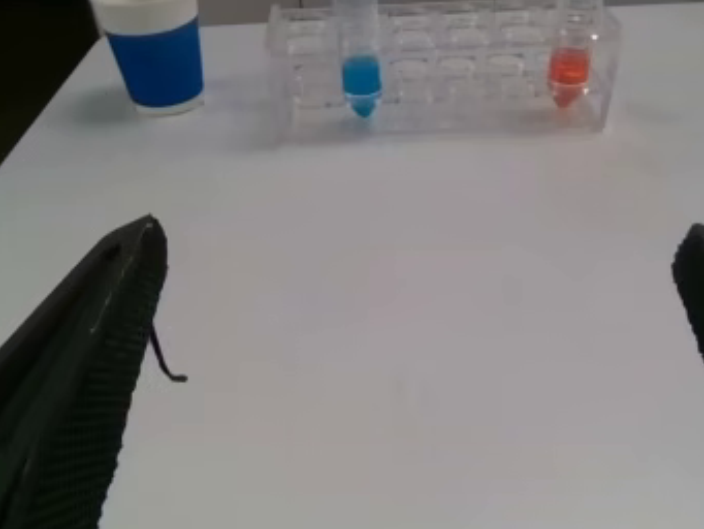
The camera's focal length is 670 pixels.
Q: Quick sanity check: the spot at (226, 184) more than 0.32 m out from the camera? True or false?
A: true
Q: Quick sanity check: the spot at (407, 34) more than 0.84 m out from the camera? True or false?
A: false
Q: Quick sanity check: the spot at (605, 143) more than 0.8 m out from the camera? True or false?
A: false
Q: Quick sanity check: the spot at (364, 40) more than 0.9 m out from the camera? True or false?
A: false
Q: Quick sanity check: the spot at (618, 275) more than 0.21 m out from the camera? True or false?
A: true
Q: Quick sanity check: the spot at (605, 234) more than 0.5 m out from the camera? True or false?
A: false
